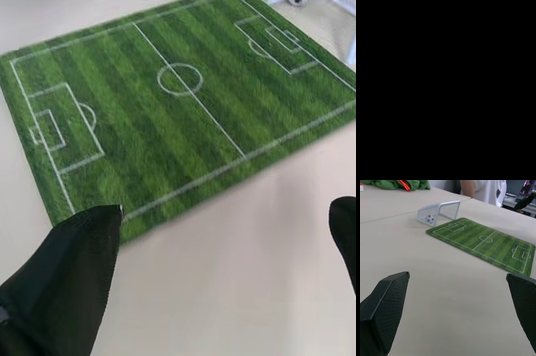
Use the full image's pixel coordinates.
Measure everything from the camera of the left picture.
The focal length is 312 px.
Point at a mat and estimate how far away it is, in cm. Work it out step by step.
Position in the image: (174, 102)
Edge pixels: (28, 162), (328, 51)
Span in the image = √((328 - 28)² + (162 - 51)²) = 320 px
True span ≈ 22.2 cm
Distance = focal length × true span / span in the image = 312 × 22.2 / 320 = 21.6 cm
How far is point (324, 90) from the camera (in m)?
0.21
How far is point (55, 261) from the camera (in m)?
0.06
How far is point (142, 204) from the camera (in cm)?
16.5
